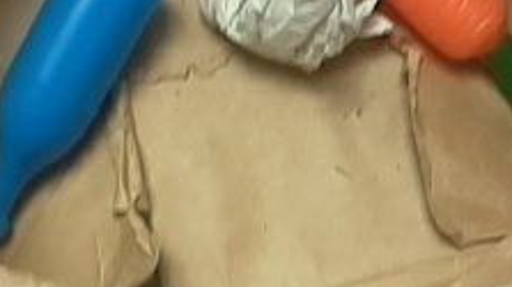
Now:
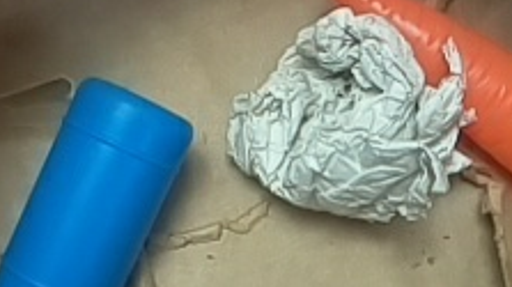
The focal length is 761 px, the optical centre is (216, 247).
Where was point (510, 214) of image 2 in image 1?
[425, 75]
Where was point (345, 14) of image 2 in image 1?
out of view
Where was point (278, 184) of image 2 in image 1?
[233, 29]
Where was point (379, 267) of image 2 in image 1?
[315, 112]
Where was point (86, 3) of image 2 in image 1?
out of view
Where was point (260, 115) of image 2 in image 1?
out of view
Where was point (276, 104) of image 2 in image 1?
out of view
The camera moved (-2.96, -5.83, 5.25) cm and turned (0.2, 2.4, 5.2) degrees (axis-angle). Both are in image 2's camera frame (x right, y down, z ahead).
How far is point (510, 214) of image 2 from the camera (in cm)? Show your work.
Same point in image 1: (425, 75)
Lens distortion: small
With the camera's turn undone = (425, 75) rotated by (-0.2, -2.4, -5.2) degrees = (375, 63)
Disparity in y = 63 − 214 = -151 px
Pixels from centre = 63 − 247 = -184 px
Depth = (focal length × move down − pixels from centre × move ahead) ÷ disparity = (761 × (-5.83) − (-184) × 5.25) ÷ (-151) = (-4436.63 − (-966)) ÷ (-151) = -3470.63 ÷ (-151) = 23.0 cm
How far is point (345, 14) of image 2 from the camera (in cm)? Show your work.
Same point in image 1: out of view, so can't triangulate
Depth by eye ≈ 19.7 cm
